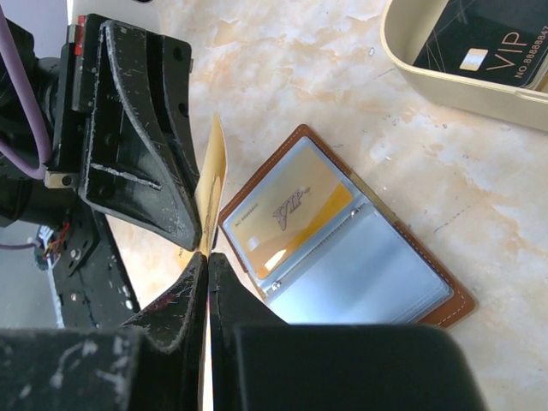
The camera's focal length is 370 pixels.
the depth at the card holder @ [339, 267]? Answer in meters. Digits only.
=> 0.222
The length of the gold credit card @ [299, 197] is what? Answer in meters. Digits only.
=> 0.089
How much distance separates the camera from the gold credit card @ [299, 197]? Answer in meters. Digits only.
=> 0.251
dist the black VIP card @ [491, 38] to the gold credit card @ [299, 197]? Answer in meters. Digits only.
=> 0.131
